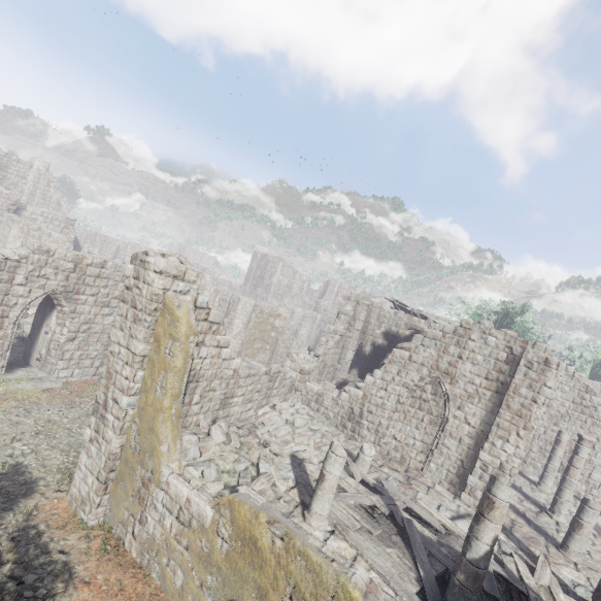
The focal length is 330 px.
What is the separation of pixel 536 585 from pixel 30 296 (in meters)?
20.5

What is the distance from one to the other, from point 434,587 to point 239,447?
6209 mm

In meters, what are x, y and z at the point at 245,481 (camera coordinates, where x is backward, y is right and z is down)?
(-8.96, -1.50, 5.04)

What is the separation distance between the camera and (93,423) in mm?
9072

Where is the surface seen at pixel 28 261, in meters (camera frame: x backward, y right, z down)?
(-13.90, -11.21, -1.56)

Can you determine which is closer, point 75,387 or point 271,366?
point 271,366

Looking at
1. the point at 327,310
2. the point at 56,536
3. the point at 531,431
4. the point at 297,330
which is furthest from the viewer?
the point at 327,310

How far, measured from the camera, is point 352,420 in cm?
1558

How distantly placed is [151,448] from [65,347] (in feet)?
35.9

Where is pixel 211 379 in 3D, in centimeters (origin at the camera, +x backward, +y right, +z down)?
(-1148, -309, 281)

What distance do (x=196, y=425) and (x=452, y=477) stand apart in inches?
410

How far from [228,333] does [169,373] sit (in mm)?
17530

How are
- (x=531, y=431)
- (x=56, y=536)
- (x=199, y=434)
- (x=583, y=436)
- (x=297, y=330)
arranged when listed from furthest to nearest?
(x=297, y=330) > (x=583, y=436) > (x=531, y=431) > (x=199, y=434) > (x=56, y=536)

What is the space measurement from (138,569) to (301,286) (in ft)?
135

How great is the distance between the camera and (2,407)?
1278 centimetres

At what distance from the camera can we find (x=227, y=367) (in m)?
12.0

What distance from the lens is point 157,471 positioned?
8.02 meters

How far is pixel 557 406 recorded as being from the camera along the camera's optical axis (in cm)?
1965

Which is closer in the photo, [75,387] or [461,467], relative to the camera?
[461,467]

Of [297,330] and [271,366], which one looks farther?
[297,330]

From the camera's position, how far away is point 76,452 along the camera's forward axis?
449 inches

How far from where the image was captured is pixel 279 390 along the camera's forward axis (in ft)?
52.1

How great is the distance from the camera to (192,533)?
7.15 meters
